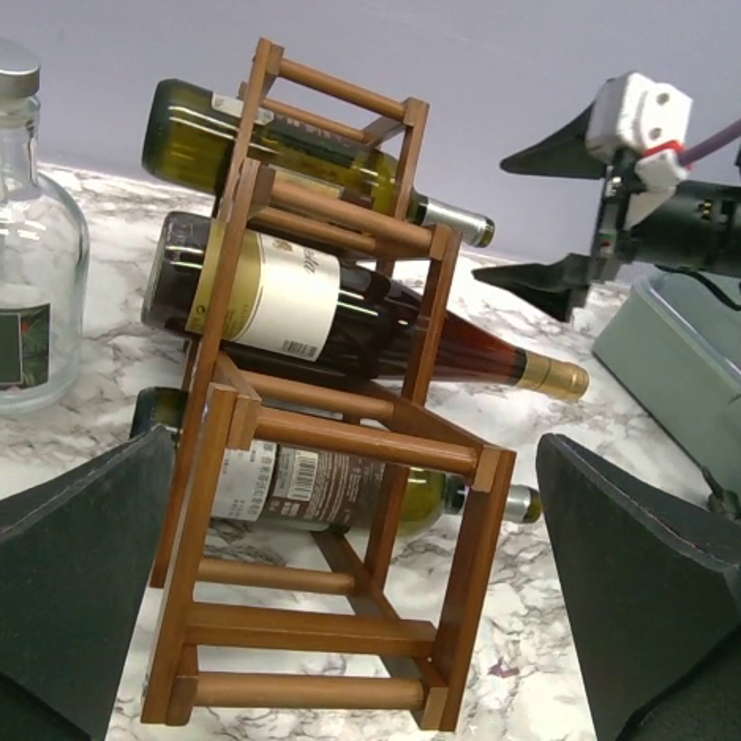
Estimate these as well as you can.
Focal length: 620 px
hmm, the wine bottle located at (310, 307)... left of my hand or right? left
left/right distance from the fingertips to the wine rack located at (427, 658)
(Unit: meters) Round it. Positive means right. +0.03
Tell me the along-axis distance from the gripper's tips to the wine bottle located at (310, 307). (Unit: meters) Round it. 0.18
